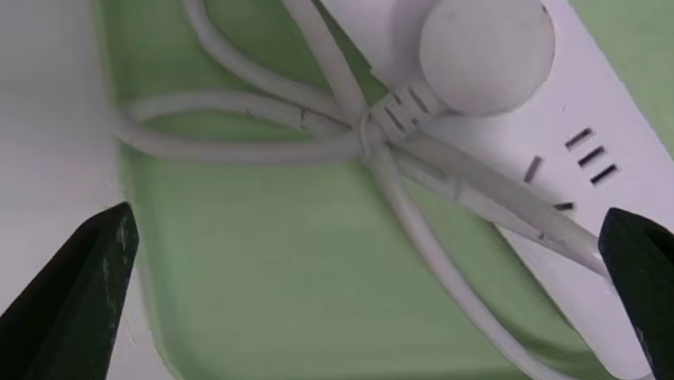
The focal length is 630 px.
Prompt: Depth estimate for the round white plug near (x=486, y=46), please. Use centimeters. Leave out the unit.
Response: 14.9

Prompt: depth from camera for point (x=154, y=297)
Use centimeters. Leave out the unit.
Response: 21.5

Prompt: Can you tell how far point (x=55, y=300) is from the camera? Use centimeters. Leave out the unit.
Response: 9.0

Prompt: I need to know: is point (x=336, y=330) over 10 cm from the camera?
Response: yes

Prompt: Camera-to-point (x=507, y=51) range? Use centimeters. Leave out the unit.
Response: 14.9

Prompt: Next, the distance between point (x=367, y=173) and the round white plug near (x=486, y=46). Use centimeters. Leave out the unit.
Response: 6.7

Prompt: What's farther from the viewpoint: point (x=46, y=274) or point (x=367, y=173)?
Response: point (x=367, y=173)

